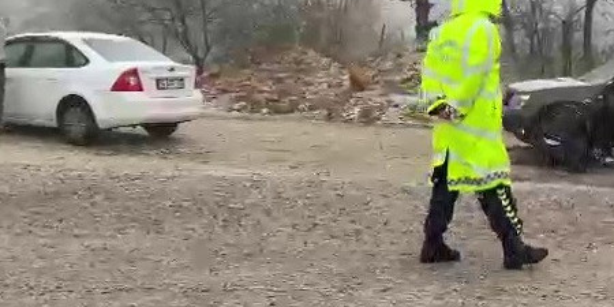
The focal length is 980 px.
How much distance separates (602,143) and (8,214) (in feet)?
22.3

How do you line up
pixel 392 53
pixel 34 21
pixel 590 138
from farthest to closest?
pixel 34 21
pixel 392 53
pixel 590 138

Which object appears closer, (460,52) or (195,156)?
(460,52)

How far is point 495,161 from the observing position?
5.57m

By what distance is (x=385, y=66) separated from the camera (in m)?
24.1

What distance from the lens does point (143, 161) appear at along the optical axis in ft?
36.1

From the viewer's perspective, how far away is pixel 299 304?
206 inches

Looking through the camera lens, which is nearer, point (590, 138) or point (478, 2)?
point (478, 2)

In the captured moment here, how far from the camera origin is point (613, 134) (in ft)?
36.8

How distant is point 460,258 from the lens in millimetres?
6147

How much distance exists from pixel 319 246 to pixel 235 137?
307 inches

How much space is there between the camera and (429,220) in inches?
233

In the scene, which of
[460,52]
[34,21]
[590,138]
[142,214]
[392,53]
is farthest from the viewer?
[34,21]

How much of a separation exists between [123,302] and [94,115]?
706cm

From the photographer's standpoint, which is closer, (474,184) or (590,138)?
(474,184)

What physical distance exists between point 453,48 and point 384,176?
196 inches

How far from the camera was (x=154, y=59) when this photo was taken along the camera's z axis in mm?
12498

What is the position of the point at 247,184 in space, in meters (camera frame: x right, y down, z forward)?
(-0.53, 0.28, 8.90)

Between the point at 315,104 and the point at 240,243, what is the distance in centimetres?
1258

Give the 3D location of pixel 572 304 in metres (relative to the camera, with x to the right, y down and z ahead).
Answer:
(1.43, 0.82, 5.19)

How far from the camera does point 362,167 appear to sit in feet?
37.5

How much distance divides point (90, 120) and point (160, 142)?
1087 millimetres

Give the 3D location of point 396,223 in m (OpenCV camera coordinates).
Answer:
(0.69, 0.53, 7.46)
